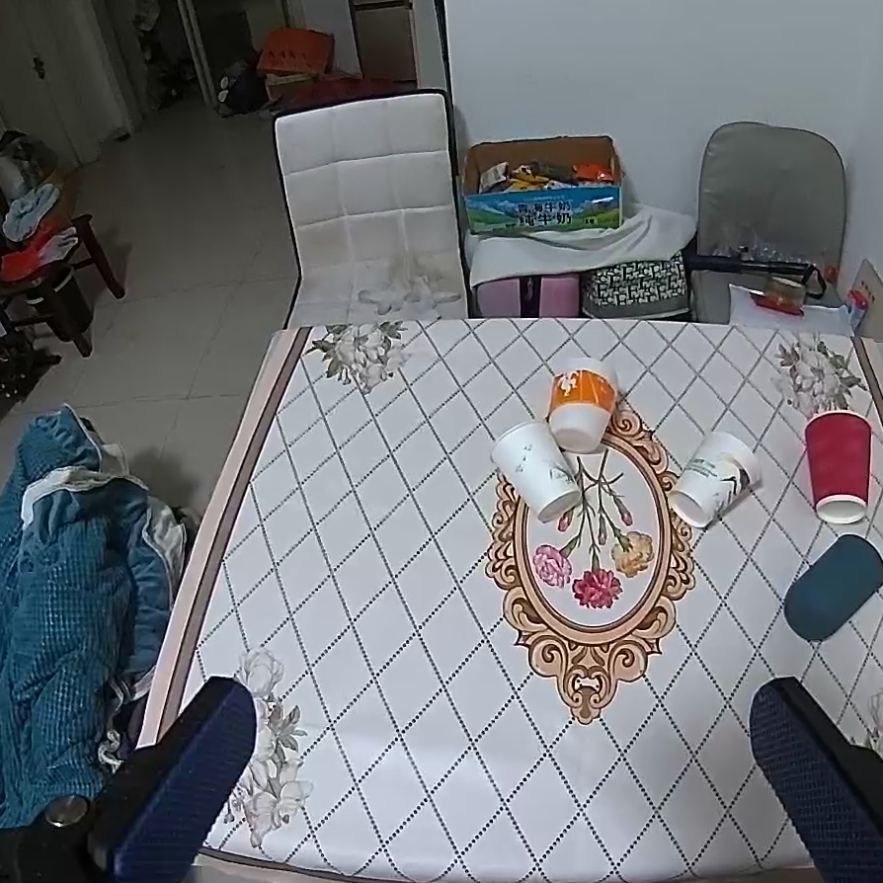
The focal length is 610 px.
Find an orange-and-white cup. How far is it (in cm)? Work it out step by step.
Location: (585, 382)
Opposite edges: (576, 452), (589, 358)
Size in the image = sqrt((589 - 576)^2 + (452 - 358)^2) = 95 px
Real size ≈ 10.7 cm
Depth = focal length * real size / size in the image = 610 * 10.7 / 95 = 68.7 cm
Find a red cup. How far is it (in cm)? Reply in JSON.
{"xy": [838, 441], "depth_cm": 60.2}
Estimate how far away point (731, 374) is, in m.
0.75
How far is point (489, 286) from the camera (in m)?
1.30
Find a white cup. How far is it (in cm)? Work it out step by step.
Location: (530, 458)
Opposite edges: (513, 427), (559, 515)
Size in the image = sqrt((559 - 513)^2 + (515 - 427)^2) = 99 px
Real size ≈ 10.3 cm
Depth = focal length * real size / size in the image = 610 * 10.3 / 99 = 63.5 cm
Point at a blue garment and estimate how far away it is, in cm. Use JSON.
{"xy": [58, 605], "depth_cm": 82.5}
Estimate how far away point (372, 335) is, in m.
0.81
